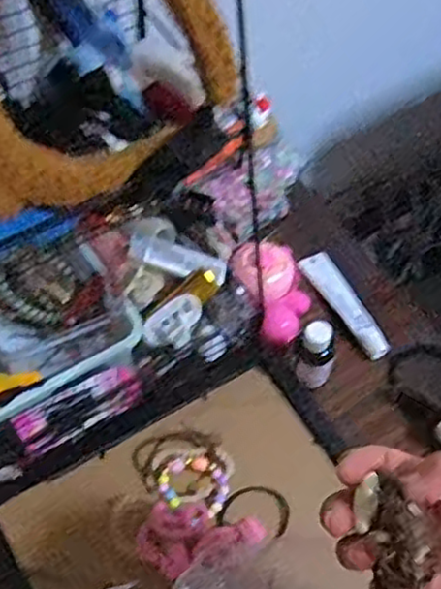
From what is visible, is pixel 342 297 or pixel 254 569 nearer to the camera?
pixel 254 569

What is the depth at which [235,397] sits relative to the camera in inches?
22.95

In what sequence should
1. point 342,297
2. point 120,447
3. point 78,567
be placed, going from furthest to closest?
point 342,297, point 120,447, point 78,567

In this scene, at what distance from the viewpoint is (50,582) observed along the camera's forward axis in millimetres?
490

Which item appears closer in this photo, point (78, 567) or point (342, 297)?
point (78, 567)

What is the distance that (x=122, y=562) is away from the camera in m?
0.495

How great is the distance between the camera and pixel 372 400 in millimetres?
603

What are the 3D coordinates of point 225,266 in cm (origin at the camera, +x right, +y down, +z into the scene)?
(0.4, -2.1, 58.8)

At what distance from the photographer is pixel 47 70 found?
452 mm

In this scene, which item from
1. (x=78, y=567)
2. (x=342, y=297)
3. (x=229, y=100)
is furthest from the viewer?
(x=342, y=297)

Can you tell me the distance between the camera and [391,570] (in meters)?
0.307

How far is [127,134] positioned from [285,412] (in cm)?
26.0

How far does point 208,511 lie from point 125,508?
0.206 feet

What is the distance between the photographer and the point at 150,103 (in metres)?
0.465

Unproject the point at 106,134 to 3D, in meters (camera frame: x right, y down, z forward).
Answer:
(-0.067, -0.093, 0.436)

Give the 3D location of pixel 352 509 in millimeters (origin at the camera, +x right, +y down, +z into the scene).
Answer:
(61, 99, 318)

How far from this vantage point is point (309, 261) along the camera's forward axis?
0.670 m

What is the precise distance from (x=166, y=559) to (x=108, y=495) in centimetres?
7.2

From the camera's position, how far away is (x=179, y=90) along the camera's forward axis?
0.481 meters

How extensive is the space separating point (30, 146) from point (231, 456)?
0.904 feet

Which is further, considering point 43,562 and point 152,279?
point 152,279

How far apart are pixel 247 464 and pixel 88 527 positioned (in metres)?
0.129
